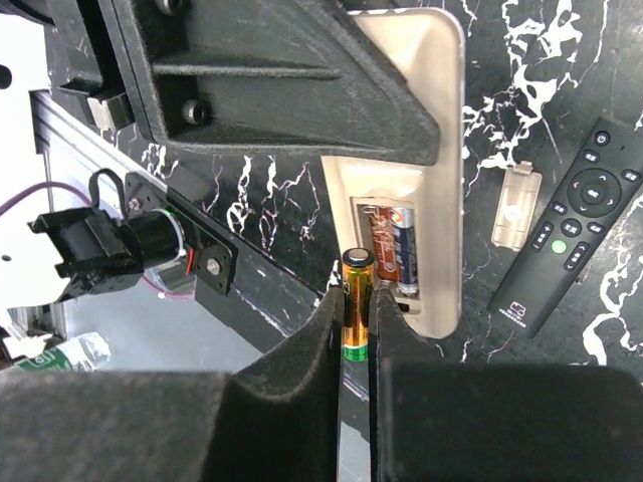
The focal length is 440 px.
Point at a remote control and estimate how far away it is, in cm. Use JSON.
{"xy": [444, 121], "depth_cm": 13.0}
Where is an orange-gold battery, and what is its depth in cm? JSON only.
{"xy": [357, 284], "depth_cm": 14.0}
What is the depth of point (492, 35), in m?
0.275
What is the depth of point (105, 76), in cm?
11.7
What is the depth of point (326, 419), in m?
0.082
